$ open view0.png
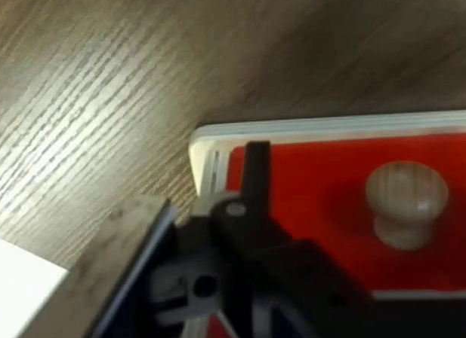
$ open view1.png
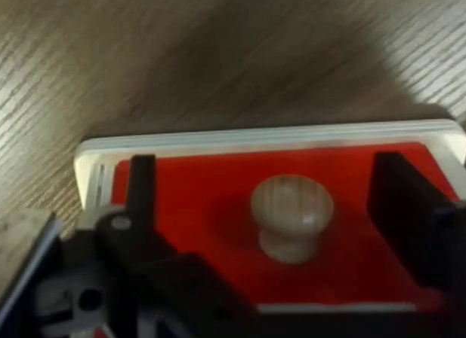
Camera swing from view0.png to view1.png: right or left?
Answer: right
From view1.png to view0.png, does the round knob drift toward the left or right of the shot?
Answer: right
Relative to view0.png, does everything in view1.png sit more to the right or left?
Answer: left
